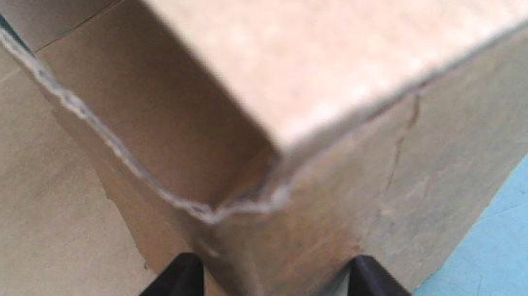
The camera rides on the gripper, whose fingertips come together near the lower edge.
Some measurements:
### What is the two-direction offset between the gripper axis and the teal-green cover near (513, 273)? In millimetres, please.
117 millimetres to the right, then 60 millimetres down

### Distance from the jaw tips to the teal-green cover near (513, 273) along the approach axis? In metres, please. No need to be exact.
0.10 metres

